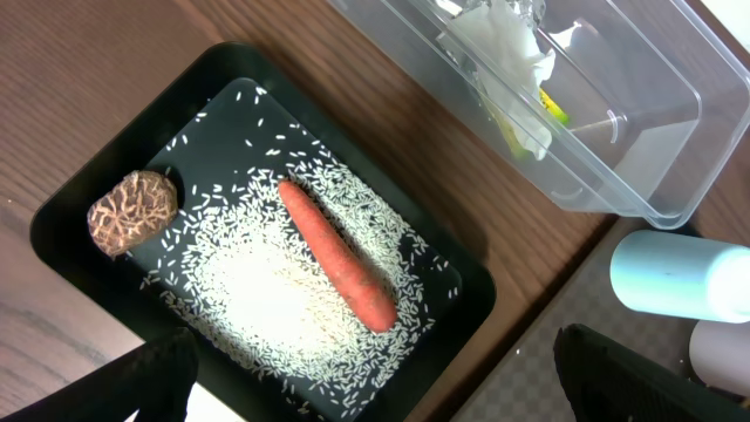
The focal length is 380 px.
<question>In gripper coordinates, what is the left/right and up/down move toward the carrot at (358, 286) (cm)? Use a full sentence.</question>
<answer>The in-plane displacement from the gripper axis to the carrot at (358, 286) amounts to 1.3 cm to the left and 9.8 cm down.</answer>
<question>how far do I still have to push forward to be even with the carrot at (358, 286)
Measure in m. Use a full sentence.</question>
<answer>The forward distance from the fingertips along the gripper's axis to the carrot at (358, 286) is 0.154 m.</answer>
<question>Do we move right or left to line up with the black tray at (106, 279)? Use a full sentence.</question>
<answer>To reach the black tray at (106, 279), the hand has to go left.</answer>
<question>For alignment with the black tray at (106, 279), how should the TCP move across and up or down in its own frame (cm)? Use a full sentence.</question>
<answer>Aligning the claw with the black tray at (106, 279) in gripper coordinates takes 19.0 cm to the left and 8.7 cm down.</answer>
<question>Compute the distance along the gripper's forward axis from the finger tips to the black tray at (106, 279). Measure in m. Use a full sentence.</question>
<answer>The approach depth from the fingertips to the black tray at (106, 279) is about 0.146 m.</answer>
